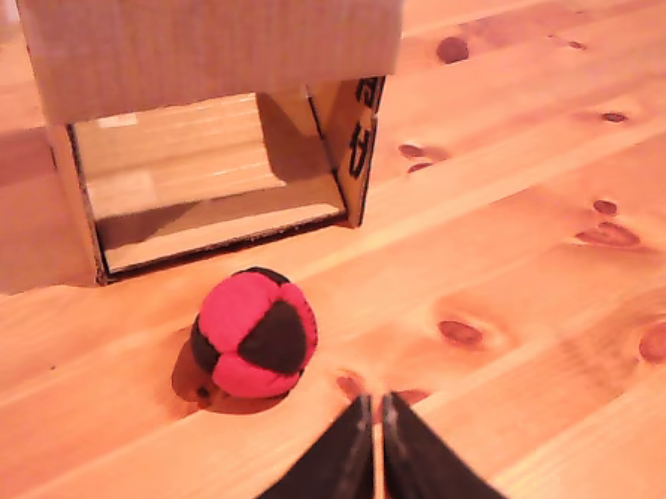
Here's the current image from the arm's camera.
Depth reading at the cardboard dice tower at pixel (218, 5)? Don't use digits.
Answer:
Twenty-six centimetres.
Depth to the footbag at pixel (257, 336), please. Don't use digits.
Answer:
Twenty-nine centimetres.
What's the camera depth reading for pixel (551, 205)? Don't use digits.
Answer:
Forty-three centimetres.
